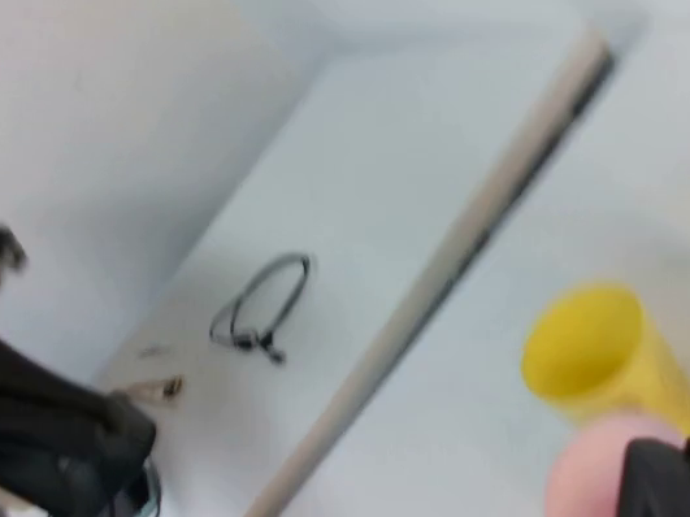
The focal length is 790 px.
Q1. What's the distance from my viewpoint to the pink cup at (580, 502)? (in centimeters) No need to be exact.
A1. Close to 38 cm.

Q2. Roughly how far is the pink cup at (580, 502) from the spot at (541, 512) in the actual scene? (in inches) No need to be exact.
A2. They're about 5 in apart.

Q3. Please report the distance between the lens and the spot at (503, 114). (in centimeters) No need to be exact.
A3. Around 81 cm.

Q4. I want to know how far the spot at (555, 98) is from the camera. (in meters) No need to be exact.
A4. 0.78 m or so.

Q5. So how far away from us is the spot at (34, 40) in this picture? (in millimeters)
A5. Estimated at 1261 mm.

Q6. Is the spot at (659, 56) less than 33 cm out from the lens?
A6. no

